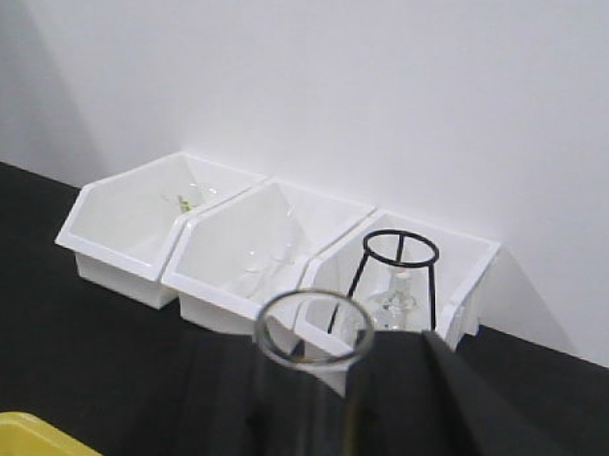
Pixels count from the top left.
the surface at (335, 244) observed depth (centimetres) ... 72.8
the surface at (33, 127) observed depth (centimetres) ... 109.8
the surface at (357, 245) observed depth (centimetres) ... 75.0
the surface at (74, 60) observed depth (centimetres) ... 100.0
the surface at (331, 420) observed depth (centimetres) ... 10.1
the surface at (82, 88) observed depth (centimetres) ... 101.2
